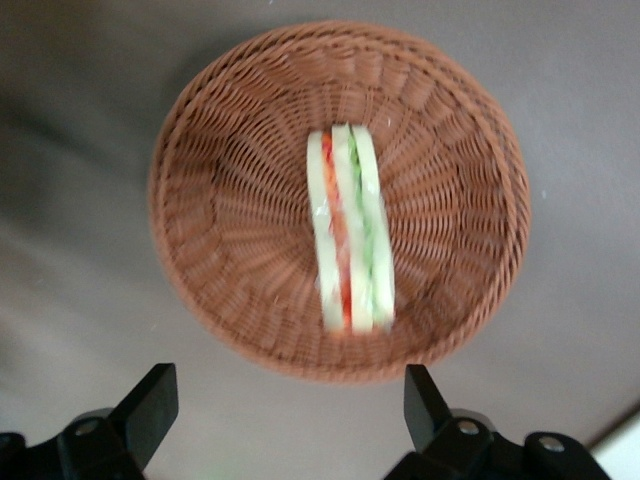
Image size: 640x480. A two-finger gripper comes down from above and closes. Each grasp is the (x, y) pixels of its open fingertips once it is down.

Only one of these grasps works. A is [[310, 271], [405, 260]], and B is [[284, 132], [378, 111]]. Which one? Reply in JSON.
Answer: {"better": "A", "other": "slips"}

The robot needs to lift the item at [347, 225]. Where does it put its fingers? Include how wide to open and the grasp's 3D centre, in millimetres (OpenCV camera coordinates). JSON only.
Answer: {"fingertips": [[290, 249], [419, 234]], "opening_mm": 89, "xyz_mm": [21, -2, 267]}

